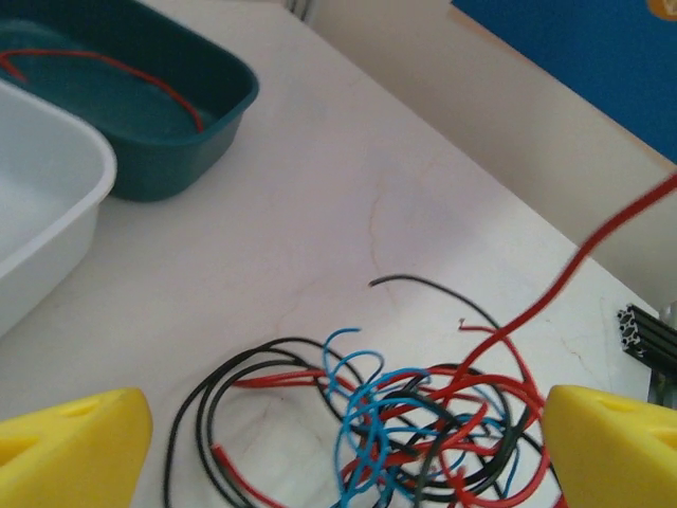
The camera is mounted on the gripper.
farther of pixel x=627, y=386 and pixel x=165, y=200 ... pixel x=627, y=386
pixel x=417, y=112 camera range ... 663 mm
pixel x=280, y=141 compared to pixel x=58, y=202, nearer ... pixel x=58, y=202
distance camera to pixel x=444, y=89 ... 626 mm
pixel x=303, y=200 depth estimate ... 372 mm
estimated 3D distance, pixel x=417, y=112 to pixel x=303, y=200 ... 376 mm
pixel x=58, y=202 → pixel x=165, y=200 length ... 68 mm
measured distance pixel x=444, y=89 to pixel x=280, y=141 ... 331 mm
